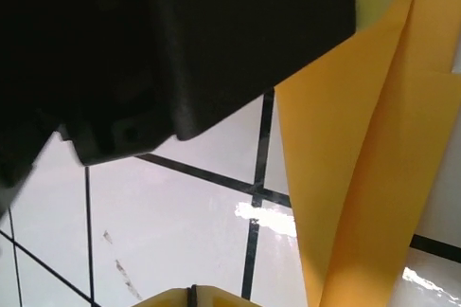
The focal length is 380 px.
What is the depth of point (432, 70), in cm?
8.8
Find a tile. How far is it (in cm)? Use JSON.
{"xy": [168, 230], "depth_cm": 16.2}
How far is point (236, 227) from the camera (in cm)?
13.8
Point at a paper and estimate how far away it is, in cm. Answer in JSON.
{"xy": [368, 114], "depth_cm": 9.9}
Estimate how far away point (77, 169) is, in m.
0.201
